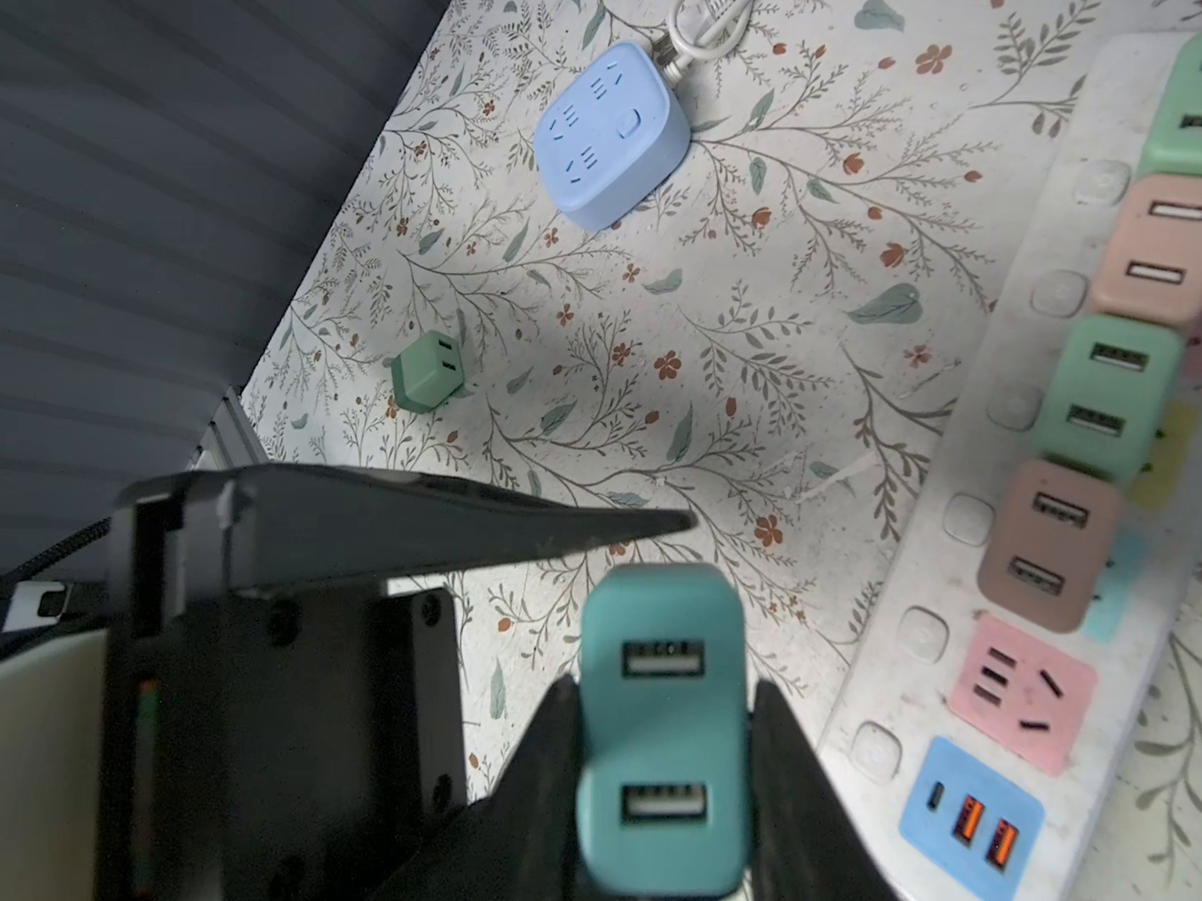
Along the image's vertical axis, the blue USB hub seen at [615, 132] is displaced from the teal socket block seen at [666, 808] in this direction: up.
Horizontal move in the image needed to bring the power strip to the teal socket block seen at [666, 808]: left.
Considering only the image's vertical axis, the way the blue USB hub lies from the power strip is up.
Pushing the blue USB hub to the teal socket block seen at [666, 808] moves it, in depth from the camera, closer
